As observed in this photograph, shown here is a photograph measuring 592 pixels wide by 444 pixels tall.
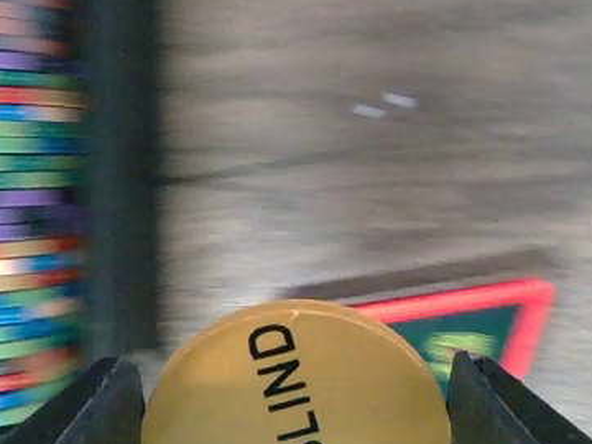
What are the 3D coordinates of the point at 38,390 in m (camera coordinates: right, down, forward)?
(-0.057, 0.037, 0.143)

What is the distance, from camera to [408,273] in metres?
0.156

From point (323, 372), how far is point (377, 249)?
0.068 metres

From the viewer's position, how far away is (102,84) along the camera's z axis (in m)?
0.135

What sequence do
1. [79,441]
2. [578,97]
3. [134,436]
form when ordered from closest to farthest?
[79,441] < [134,436] < [578,97]

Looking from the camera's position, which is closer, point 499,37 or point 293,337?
point 293,337

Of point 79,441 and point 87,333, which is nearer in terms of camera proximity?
point 79,441

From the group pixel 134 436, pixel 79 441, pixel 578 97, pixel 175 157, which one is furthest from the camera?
pixel 175 157

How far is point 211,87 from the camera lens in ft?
0.525

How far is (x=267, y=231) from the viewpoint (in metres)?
0.162

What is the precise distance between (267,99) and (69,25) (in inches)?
1.94

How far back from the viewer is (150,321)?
0.169m

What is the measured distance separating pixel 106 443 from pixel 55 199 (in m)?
0.072

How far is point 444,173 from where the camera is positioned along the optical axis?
0.151m

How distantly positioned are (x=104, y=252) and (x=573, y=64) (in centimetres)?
11.2

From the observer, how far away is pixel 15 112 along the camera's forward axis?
130mm

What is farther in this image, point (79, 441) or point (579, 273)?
point (579, 273)

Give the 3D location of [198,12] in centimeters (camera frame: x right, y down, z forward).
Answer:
(-2.5, -5.3, 15.8)

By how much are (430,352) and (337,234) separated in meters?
0.035

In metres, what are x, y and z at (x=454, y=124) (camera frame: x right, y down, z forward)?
(0.037, -0.023, 0.149)

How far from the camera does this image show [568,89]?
14.3 centimetres

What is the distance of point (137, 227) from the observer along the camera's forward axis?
154mm

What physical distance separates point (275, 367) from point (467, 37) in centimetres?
9.3
